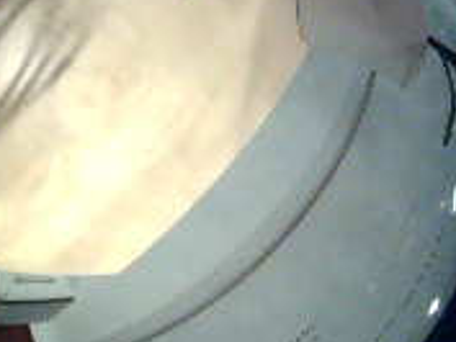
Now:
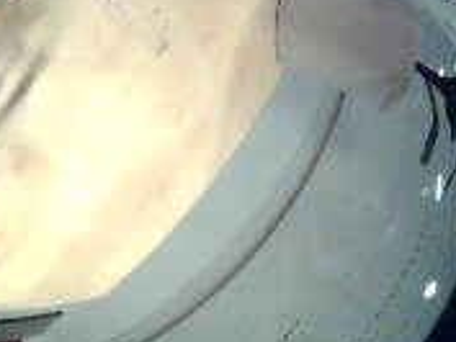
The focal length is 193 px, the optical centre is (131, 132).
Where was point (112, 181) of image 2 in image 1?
[139, 123]
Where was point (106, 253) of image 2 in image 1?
[125, 215]
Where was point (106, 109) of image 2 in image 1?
[140, 41]
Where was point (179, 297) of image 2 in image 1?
[190, 292]
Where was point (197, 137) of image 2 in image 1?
[223, 97]
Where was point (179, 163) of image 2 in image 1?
[204, 122]
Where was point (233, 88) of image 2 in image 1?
[257, 55]
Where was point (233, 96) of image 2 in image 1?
[258, 63]
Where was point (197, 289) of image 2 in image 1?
[210, 285]
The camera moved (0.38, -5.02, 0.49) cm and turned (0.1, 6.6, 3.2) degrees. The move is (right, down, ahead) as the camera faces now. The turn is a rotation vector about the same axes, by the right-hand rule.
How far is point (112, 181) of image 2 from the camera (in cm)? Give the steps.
Match in image 1: (139, 123)
Lens distortion: small
With the camera's turn undone = (139, 123) rotated by (-0.1, -6.6, -3.2) degrees = (116, 124)
Shift in y = 124 - 181 = -57 px
Pixels from centre = 124 - 132 = -8 px
Depth = (focal length × move down - pixels from centre × move ahead) / shift = (193 × (-5.02) - (-8) × 0.49) / (-57) = (-968.86 - (-3.92)) / (-57) = -964.94 / (-57) = 16.9 cm
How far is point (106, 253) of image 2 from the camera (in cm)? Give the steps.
Match in image 1: (125, 215)
Lens distortion: too large to triangulate
Depth ≈ 22.4 cm
